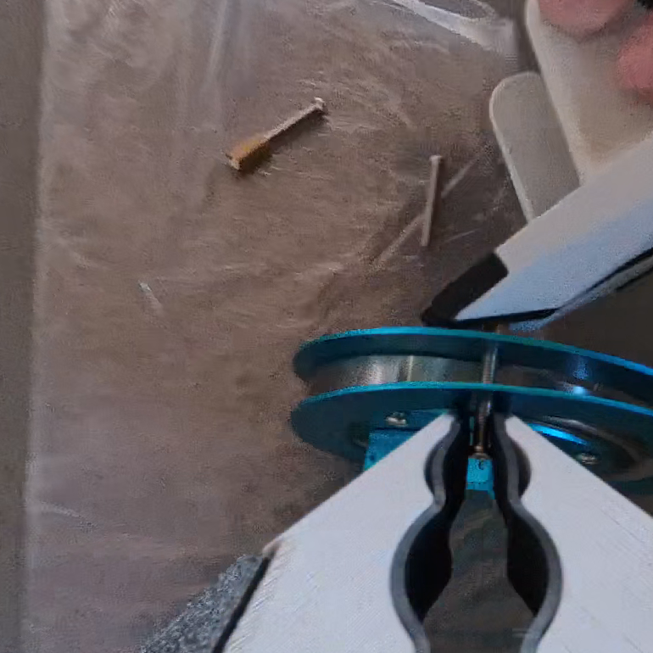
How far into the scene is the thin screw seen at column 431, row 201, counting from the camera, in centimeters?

Approximately 28.0 centimeters.

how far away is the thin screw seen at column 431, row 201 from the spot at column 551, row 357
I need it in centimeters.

Approximately 15.6 centimeters.

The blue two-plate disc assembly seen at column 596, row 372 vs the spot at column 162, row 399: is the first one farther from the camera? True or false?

False.

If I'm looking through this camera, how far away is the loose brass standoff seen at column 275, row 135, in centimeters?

Approximately 28.0 centimeters.

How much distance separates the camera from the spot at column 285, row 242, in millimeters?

Approximately 269 millimeters.

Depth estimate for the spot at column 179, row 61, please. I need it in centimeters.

Approximately 29.0 centimeters.

